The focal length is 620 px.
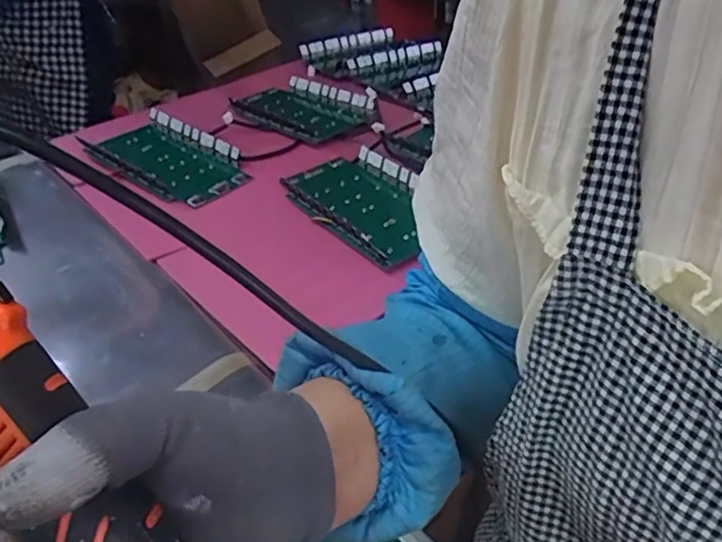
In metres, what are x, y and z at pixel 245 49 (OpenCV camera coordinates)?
(-0.424, -0.812, 2.283)

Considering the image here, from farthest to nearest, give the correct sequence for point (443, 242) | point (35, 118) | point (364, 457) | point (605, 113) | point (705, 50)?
1. point (35, 118)
2. point (443, 242)
3. point (364, 457)
4. point (605, 113)
5. point (705, 50)

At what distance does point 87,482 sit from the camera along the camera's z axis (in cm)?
18.8

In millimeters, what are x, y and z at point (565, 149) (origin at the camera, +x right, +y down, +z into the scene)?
(81, -48, 242)

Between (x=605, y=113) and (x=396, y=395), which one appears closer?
(x=605, y=113)

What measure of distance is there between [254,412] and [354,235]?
53.1cm

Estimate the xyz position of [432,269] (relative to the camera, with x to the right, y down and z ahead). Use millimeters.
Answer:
(42, -1, 361)

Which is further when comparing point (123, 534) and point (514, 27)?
point (514, 27)

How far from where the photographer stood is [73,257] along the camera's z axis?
818 millimetres

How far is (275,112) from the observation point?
115.2 centimetres

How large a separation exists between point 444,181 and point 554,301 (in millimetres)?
126

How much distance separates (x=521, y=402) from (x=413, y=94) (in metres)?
0.987

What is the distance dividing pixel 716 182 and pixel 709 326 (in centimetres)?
4.8

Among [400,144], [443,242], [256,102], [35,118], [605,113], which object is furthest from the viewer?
[35,118]

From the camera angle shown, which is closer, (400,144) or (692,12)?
(692,12)

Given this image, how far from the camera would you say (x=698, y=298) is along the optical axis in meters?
0.193

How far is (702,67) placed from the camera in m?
0.193

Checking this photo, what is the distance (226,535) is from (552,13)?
23.4 cm

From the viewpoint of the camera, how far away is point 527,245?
271mm

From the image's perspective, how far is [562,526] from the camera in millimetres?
263

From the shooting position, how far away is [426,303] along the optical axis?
37.1 centimetres

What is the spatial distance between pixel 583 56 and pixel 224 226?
69.9 centimetres

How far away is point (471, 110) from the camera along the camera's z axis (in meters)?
0.298
